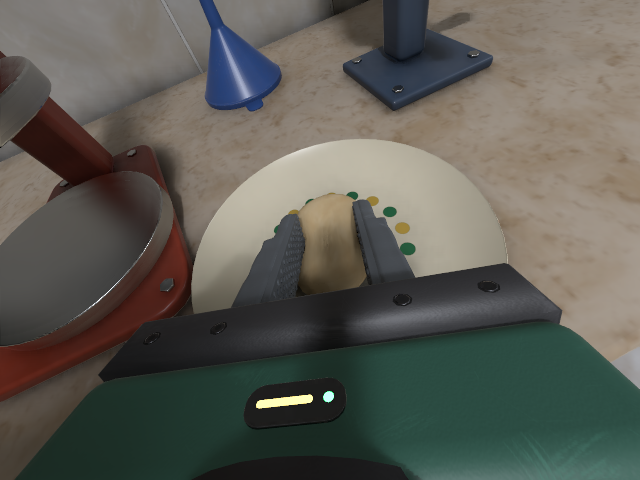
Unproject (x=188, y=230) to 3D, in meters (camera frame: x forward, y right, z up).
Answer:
(0.244, -0.122, 0.009)

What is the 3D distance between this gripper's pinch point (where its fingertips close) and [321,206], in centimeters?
2.2

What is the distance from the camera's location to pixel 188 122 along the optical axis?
0.359m

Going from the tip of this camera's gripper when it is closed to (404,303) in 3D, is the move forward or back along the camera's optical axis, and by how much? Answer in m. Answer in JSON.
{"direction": "back", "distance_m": 0.120}

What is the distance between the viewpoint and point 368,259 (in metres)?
0.108

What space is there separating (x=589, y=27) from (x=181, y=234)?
1.538 feet

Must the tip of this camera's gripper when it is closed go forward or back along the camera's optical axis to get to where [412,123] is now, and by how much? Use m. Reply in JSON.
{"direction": "forward", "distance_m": 0.073}

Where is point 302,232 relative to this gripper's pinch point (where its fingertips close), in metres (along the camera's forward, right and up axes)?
(0.001, -0.018, -0.007)

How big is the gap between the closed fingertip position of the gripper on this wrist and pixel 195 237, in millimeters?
129

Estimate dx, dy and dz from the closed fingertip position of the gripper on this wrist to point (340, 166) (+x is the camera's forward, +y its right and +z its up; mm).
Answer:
(49, 13, 53)

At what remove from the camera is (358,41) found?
15.02 inches

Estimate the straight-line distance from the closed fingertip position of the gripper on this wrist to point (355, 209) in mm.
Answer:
29

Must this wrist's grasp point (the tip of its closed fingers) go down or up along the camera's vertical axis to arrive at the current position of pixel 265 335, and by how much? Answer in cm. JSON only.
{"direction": "down", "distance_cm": 3.6}

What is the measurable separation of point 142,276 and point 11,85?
0.128m

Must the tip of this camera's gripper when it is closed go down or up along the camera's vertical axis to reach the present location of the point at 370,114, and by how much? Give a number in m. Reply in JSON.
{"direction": "up", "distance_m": 0.122}

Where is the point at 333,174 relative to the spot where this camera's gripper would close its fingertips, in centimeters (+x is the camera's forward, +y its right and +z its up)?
(4.9, 0.7, 4.6)

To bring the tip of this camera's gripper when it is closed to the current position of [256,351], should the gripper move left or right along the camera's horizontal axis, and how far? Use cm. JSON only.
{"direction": "left", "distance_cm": 2.1}

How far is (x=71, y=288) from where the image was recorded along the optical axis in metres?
0.194

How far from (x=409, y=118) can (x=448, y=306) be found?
0.251 m

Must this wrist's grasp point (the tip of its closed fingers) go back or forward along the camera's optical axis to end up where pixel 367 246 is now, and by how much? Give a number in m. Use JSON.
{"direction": "back", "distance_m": 0.067}
